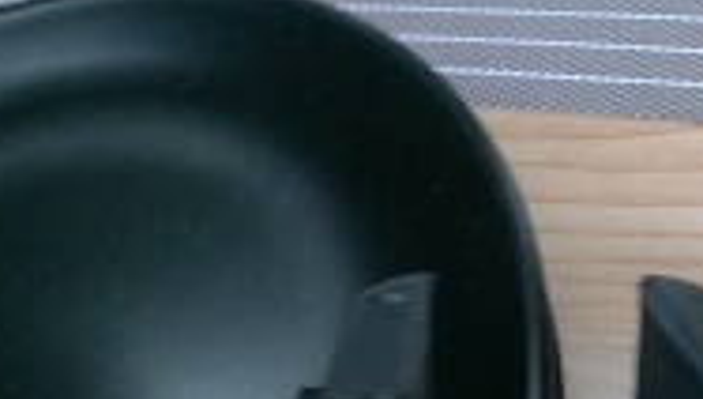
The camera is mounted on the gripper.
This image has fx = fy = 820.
the surface at (614, 58) distance from lens - 21.2 cm
distance from the surface at (629, 367) to the surface at (39, 303) - 13.3 cm
depth order the surface at (171, 156) vs the surface at (629, 367) - farther - the surface at (171, 156)
the surface at (332, 250) camera depth - 17.7 cm
3D dist the surface at (667, 163) to the surface at (16, 329) - 15.4 cm
the surface at (16, 329) camera range - 19.5 cm
the surface at (667, 163) camera range - 18.5 cm
camera range to the surface at (39, 303) - 19.7 cm
